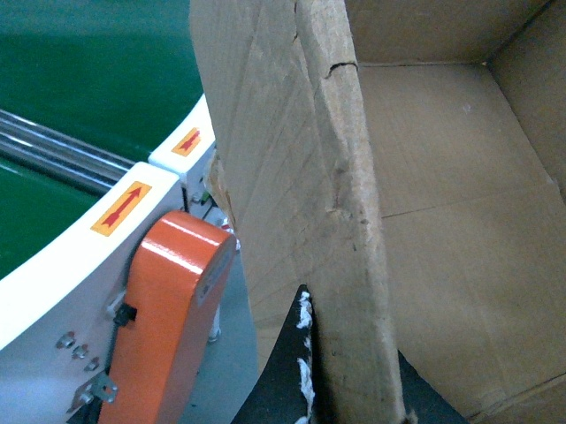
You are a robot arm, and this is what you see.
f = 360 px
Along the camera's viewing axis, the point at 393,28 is 11.4 in out.
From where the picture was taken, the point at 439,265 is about 10.8 in away.
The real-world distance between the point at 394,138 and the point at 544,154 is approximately 6.0 in.
